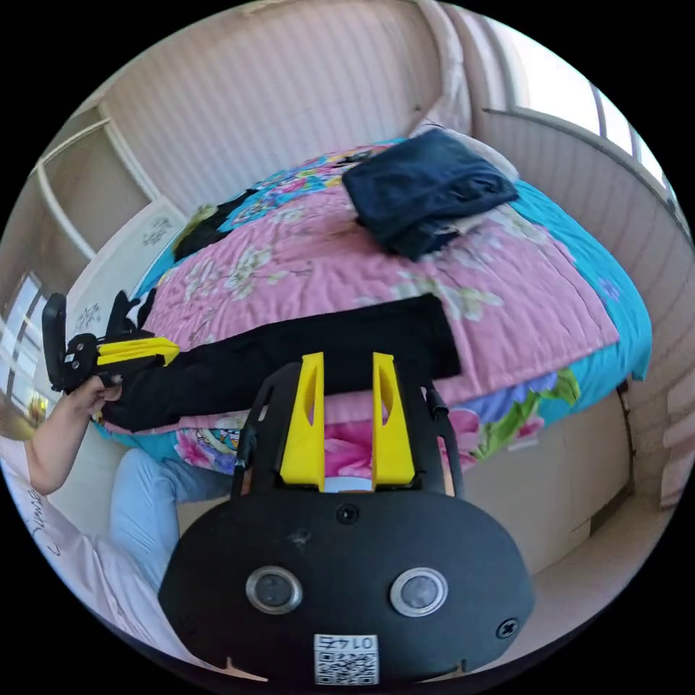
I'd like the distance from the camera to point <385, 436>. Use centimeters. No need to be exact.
About 7 cm
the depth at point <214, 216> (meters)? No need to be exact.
About 0.89 m
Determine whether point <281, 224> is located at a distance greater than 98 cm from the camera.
No
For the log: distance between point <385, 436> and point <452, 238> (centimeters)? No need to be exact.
About 36 cm
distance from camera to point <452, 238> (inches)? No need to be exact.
About 12 in
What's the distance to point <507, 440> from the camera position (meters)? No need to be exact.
About 0.20 m
